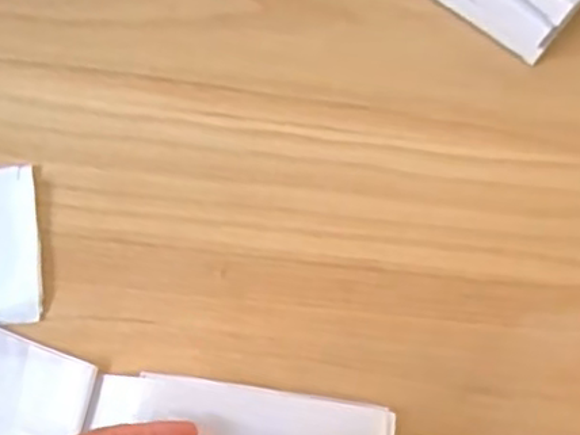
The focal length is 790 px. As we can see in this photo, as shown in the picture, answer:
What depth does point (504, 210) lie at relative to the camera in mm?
458

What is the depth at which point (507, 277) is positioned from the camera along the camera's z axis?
1.460 ft

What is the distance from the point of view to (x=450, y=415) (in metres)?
0.413

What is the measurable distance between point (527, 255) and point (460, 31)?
0.473 ft

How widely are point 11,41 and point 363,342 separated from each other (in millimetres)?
270

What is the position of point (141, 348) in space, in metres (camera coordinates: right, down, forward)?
(-0.077, 0.068, 0.401)

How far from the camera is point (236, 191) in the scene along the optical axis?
443 millimetres

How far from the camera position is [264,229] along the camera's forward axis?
43.6 centimetres

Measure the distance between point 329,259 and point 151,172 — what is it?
0.110 meters

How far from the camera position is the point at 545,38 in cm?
47.4

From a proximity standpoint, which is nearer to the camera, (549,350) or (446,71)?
(549,350)

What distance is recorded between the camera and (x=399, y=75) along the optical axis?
0.487 meters

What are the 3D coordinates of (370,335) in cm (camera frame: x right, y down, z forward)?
(4.1, 6.2, 42.2)

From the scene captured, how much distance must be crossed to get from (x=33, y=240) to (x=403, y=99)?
227mm

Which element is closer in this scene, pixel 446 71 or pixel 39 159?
pixel 39 159

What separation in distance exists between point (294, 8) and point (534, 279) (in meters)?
0.208

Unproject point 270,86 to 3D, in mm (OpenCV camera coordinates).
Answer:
(-13, -76, 471)

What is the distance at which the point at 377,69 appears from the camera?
0.486 m

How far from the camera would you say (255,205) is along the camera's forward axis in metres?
0.442

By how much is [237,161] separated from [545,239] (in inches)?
6.76
